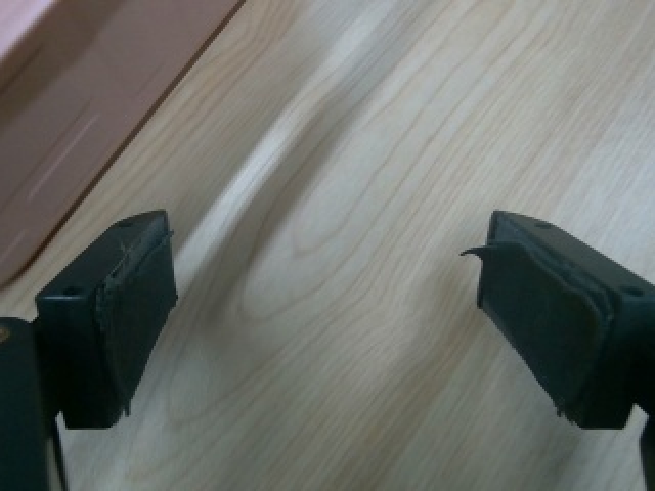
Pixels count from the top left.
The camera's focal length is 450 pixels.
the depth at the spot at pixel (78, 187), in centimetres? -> It's about 11.6 cm away.
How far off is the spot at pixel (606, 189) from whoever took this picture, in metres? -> It's roughly 0.118 m from the lens.
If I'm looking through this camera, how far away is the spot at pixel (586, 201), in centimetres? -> About 11.8 cm.
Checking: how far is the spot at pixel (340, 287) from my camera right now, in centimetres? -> It's roughly 11.3 cm from the lens.
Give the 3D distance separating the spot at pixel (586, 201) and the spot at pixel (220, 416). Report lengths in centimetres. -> 10.6 cm or so.
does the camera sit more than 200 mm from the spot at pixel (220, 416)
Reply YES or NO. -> NO
